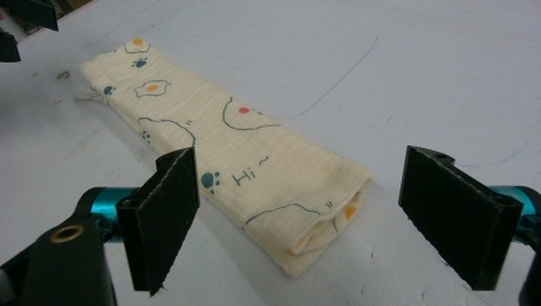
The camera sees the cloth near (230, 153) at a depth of 18.2 cm.
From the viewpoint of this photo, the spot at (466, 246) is 7.3 cm away.
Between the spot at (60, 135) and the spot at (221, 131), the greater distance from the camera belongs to the spot at (60, 135).
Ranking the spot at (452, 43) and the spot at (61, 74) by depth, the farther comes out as the spot at (61, 74).
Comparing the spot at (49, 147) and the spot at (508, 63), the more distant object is the spot at (49, 147).
